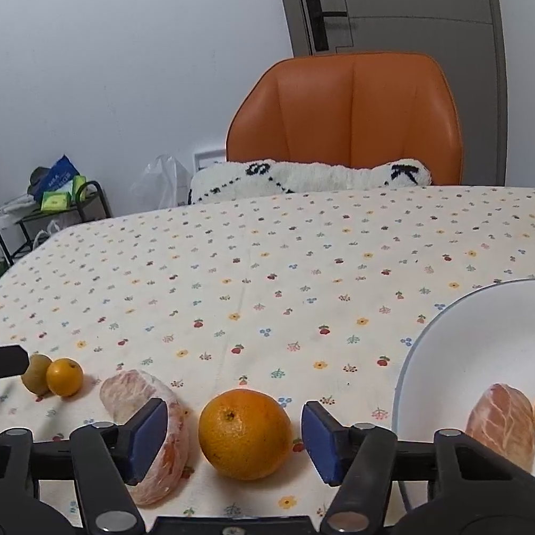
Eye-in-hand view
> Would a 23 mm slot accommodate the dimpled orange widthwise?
No
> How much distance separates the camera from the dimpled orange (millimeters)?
158 mm
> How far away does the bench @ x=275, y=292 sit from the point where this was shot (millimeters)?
292 mm
